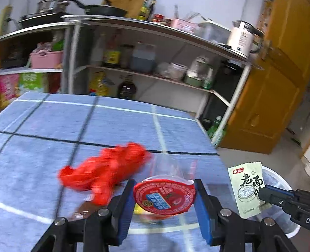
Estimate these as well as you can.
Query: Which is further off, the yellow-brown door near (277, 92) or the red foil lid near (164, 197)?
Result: yellow-brown door
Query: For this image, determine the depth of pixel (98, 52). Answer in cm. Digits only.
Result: 91
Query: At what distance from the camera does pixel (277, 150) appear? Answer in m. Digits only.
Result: 1.52
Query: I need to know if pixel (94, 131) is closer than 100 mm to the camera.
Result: No
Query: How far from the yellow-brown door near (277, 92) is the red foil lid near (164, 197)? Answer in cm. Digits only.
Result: 136
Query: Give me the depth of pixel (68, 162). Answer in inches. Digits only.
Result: 8
